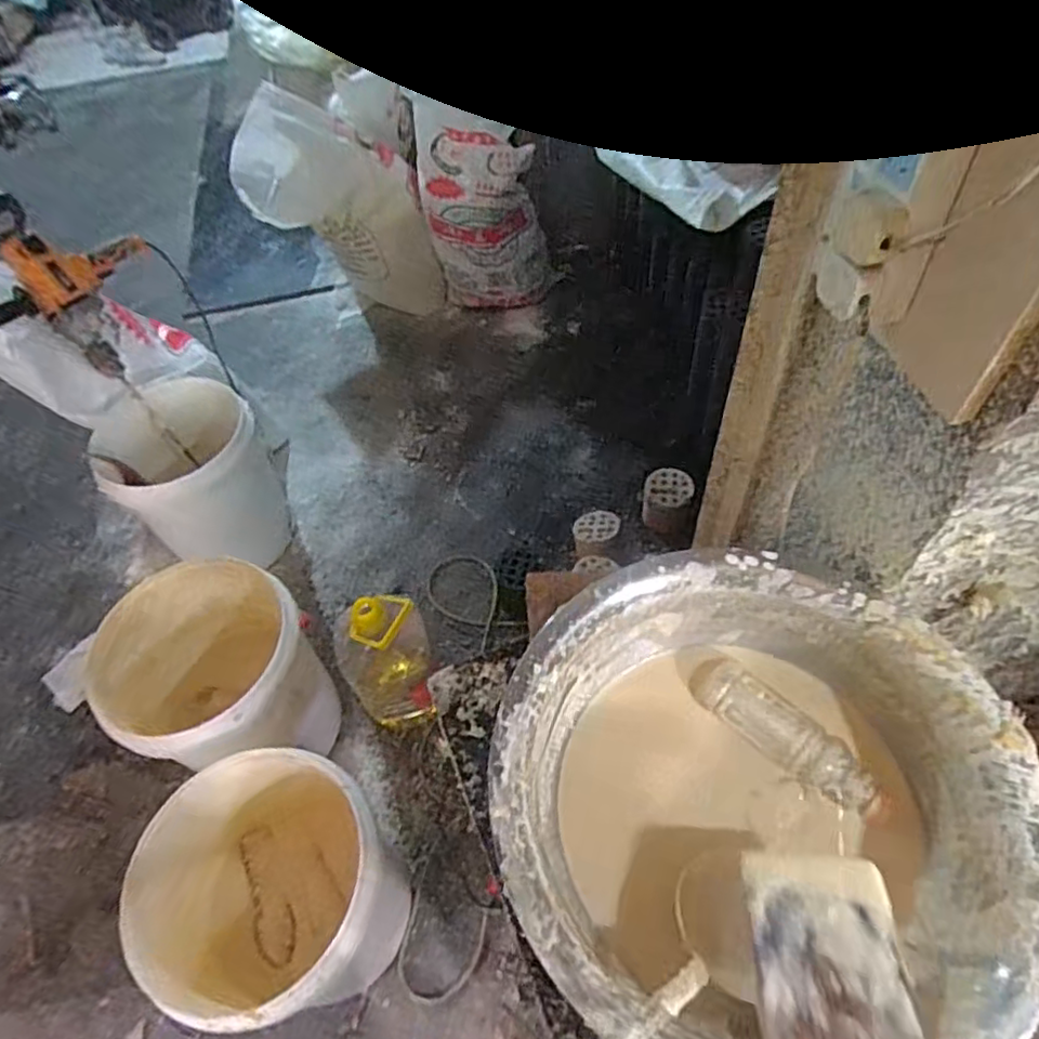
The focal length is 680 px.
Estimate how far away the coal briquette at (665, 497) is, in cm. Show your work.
Endpoints: (669, 467), (669, 536)
Actual size ≈ 14.9 cm
Apparent size = 536 - 467 = 69 px
Depth = focal length · actual size / apparent size = 680 · 14.9 / 69 = 146.8 cm
